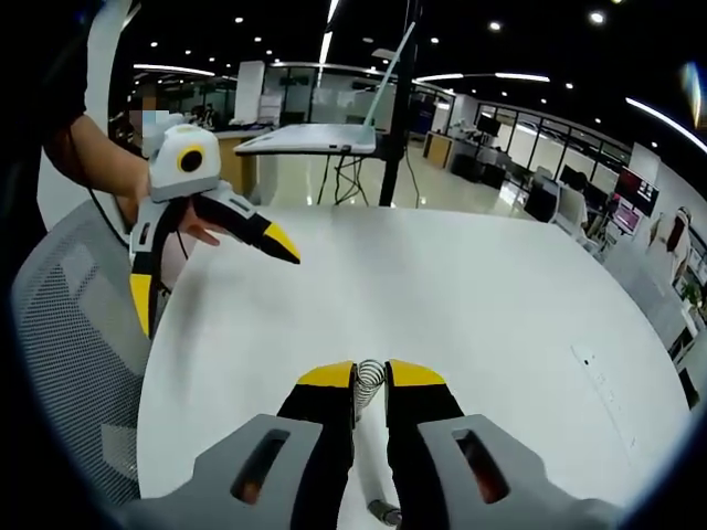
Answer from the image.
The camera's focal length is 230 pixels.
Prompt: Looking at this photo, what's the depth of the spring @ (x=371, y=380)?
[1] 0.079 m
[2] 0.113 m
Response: 2

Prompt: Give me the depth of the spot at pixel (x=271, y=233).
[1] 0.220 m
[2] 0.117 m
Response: 1

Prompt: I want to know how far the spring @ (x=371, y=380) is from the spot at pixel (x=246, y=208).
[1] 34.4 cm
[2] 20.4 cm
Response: 2

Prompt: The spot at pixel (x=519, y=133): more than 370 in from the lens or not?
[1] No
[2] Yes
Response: 1

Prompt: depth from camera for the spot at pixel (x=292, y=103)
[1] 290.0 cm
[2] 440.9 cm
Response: 2

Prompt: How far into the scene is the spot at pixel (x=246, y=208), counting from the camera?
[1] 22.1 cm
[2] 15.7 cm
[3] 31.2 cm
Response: 1

